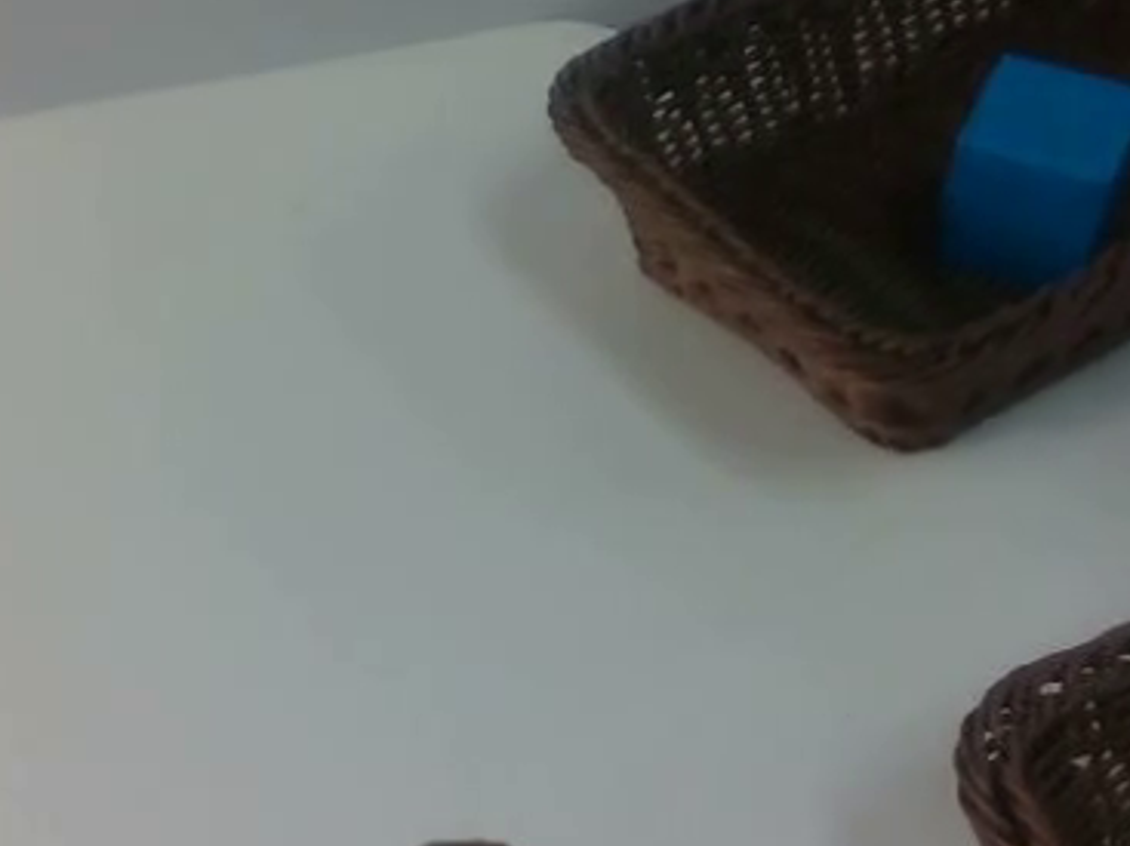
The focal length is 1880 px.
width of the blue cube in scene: 2.0 inches
